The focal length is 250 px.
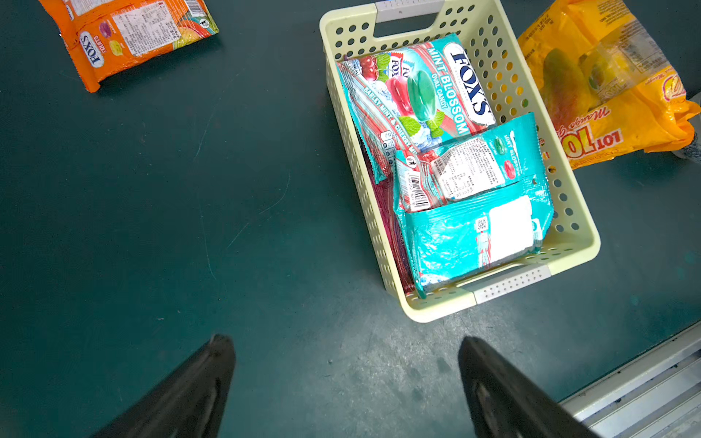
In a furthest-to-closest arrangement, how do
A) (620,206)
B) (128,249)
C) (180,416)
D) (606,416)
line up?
(620,206), (606,416), (128,249), (180,416)

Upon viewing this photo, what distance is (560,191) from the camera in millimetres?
256

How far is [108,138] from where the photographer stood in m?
0.281

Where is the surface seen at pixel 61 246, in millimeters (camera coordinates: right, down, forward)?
(-301, 35, 258)

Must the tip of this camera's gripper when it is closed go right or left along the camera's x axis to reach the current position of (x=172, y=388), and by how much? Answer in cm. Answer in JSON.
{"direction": "left", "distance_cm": 4.9}

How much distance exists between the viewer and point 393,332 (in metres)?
0.279

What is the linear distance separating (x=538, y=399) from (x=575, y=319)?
0.347 metres

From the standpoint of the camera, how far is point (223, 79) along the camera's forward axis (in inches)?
12.14

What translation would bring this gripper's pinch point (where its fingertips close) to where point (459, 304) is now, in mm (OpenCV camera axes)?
(96, 24, 114)

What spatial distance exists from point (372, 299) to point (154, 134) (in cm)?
31.1

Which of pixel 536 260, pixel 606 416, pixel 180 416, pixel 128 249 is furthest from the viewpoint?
pixel 606 416

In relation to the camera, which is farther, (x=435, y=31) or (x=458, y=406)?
(x=435, y=31)

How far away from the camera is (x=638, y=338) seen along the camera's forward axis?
1.016 feet

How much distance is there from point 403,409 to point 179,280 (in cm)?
27.6

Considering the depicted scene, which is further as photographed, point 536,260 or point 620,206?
point 620,206

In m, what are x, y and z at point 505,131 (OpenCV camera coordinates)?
(0.161, -0.076, 0.248)

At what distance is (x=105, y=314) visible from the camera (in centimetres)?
25.2

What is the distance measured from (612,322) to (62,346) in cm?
62.3

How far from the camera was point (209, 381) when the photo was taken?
0.082 meters

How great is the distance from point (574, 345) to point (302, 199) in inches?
14.64

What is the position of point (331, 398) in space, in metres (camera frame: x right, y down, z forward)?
(-0.016, 0.186, 0.261)

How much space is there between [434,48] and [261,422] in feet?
1.357

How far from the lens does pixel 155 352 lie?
251mm

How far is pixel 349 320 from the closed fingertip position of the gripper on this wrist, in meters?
0.192

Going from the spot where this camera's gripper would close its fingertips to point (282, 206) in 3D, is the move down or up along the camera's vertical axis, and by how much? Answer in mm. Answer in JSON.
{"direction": "up", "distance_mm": 57}

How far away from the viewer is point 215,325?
0.261 meters

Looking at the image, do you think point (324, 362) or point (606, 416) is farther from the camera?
point (606, 416)
